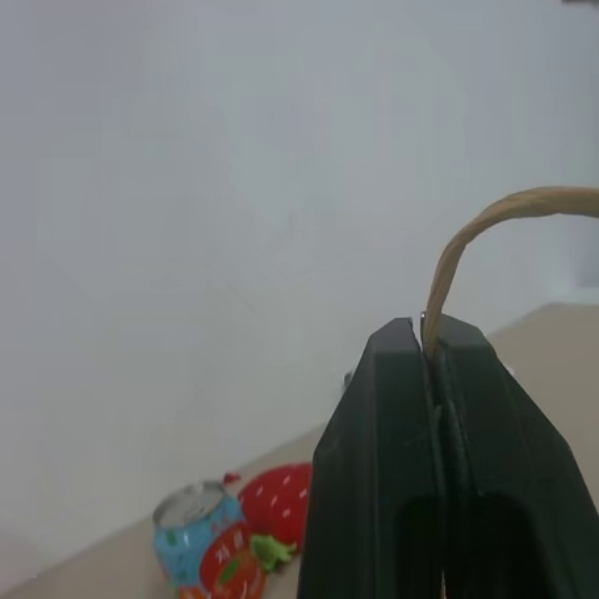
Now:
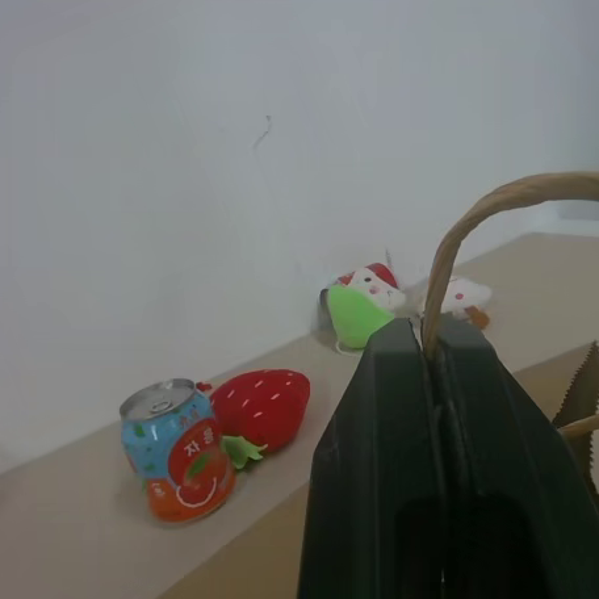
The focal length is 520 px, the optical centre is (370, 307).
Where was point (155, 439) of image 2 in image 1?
[187, 546]
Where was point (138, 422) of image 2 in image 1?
[171, 530]
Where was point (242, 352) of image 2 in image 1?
[269, 440]
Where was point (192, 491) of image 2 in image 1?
[223, 598]
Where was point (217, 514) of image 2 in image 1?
out of view
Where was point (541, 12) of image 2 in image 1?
[544, 93]
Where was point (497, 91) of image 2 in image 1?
[507, 169]
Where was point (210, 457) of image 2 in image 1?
[241, 562]
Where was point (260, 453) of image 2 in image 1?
[289, 554]
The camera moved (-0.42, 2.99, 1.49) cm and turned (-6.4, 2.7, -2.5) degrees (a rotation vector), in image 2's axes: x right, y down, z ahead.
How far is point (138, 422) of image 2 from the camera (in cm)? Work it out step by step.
In image 1: (171, 530)
Lens distortion: small
Corrected for the turn = (171, 530) rotated by (6.4, -2.7, 2.5) degrees = (143, 459)
Parallax in y = 459 − 422 = 37 px
Pixels from centre = 459 − 307 = 152 px
Depth = (focal length × move down − pixels from centre × move ahead) / parallax = (520 × 2.99 − 152 × 1.49) / 37 = (1554.8 − 226.48) / 37 = 1328.32 / 37 = 35.9 cm
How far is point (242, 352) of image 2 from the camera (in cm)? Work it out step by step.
In image 1: (269, 440)
Lens distortion: small
Corrected for the turn = (269, 440) rotated by (6.4, -2.7, 2.5) degrees = (241, 376)
Parallax in y = 376 − 352 = 24 px
Pixels from centre = 376 − 307 = 69 px
Depth = (focal length × move down − pixels from centre × move ahead) / parallax = (520 × 2.99 − 69 × 1.49) / 24 = (1554.8 − 102.81) / 24 = 1451.99 / 24 = 60.5 cm
